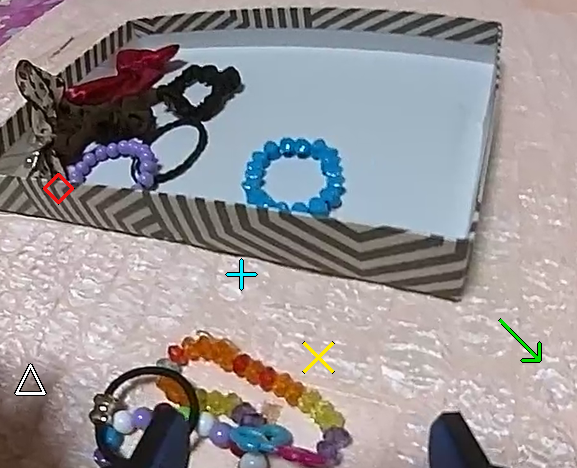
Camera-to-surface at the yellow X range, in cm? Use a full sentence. The surface at the yellow X has a depth from the camera of 19.5cm.
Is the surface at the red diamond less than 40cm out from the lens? yes
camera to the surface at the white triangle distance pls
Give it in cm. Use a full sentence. The camera is separated from the surface at the white triangle by 20.9cm.
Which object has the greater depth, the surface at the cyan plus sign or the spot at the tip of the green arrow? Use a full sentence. Comparing the surface at the cyan plus sign with the spot at the tip of the green arrow, the object at greater depth is the surface at the cyan plus sign.
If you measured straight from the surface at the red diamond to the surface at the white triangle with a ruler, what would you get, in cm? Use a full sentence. As the crow flies, the surface at the red diamond to the surface at the white triangle is 10.5cm.
